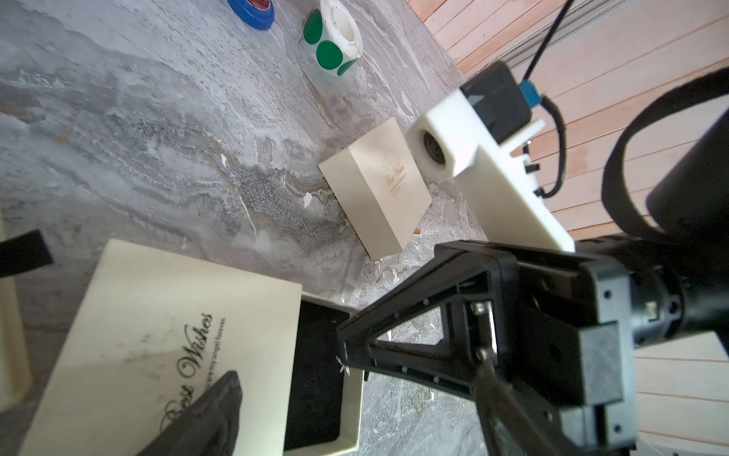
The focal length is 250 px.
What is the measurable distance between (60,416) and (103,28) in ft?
0.519

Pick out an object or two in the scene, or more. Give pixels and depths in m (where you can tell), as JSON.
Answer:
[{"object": "tiny silver earring", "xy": [343, 366]}, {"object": "closed cream box", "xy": [379, 189], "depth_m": 0.204}, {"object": "green sticker roll", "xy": [335, 39], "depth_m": 0.220}]

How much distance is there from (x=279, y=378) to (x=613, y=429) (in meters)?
0.125

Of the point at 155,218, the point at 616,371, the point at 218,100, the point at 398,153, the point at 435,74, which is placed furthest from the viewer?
the point at 435,74

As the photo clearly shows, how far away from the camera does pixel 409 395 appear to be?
0.767 feet

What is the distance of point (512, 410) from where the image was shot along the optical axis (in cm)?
7.2

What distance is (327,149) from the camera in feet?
0.733

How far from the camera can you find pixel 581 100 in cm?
60.1

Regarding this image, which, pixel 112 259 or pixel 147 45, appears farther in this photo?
pixel 147 45

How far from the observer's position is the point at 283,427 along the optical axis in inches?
4.42

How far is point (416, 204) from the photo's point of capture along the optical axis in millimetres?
246

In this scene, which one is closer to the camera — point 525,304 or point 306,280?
point 525,304

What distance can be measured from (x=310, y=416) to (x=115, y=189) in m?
0.145

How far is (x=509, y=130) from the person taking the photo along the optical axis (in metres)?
0.104

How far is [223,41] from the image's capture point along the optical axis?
0.172 meters

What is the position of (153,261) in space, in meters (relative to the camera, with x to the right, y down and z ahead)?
(-0.073, 0.009, 0.092)

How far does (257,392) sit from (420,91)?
1.434 feet

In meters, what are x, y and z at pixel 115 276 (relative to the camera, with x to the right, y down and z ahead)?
(-0.080, 0.013, 0.084)
